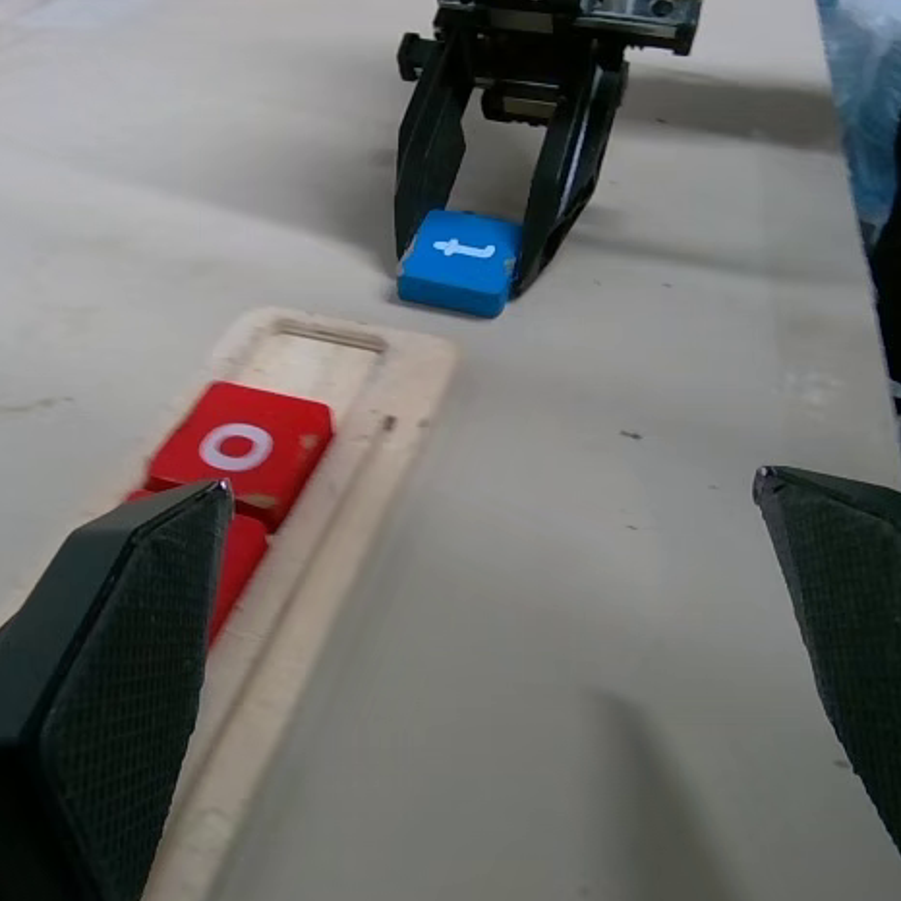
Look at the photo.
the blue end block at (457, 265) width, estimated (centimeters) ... 3.1
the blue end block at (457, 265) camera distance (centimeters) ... 21.3
